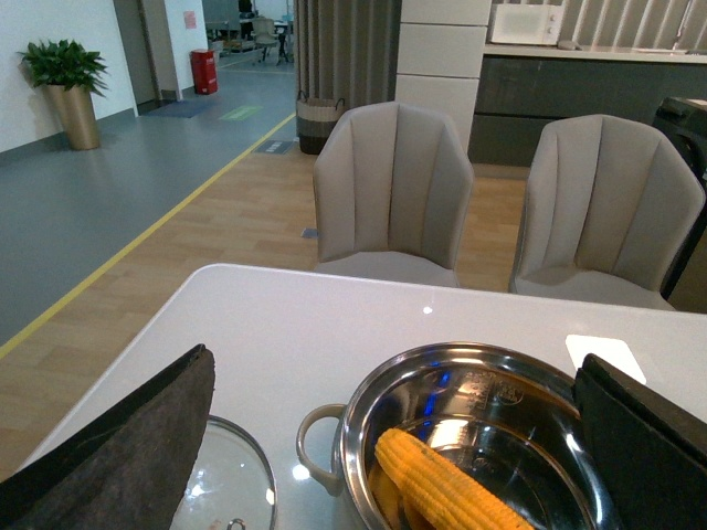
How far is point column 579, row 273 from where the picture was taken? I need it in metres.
1.409
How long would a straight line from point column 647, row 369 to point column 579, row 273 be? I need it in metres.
0.843
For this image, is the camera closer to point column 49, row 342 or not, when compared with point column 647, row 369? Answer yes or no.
No.
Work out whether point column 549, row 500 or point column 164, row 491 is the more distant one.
point column 549, row 500
